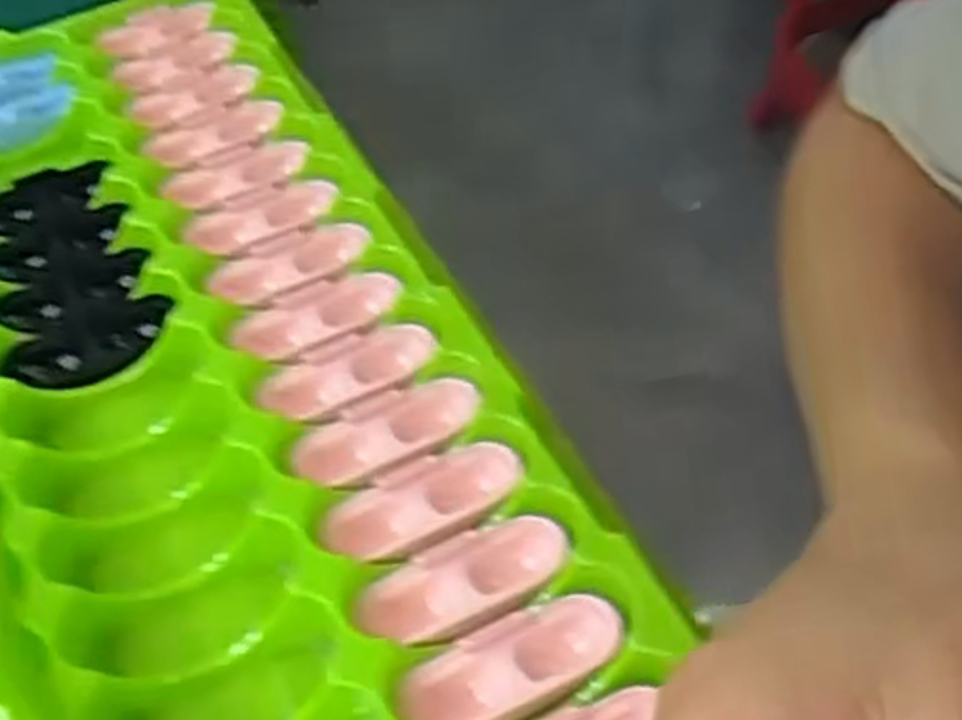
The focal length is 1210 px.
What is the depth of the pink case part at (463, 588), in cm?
35.2
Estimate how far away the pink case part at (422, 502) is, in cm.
37.5
